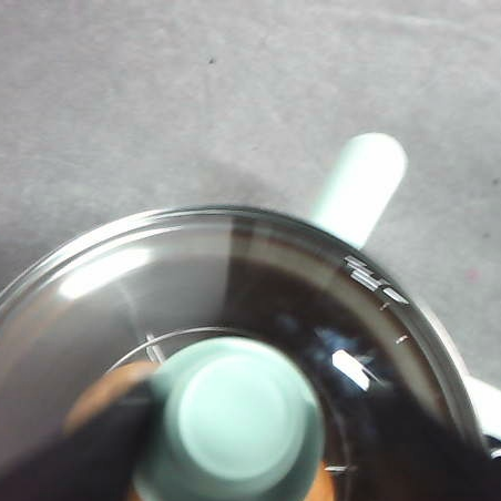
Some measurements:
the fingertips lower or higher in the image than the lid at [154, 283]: Lower.
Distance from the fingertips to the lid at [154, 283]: 0.07 meters.
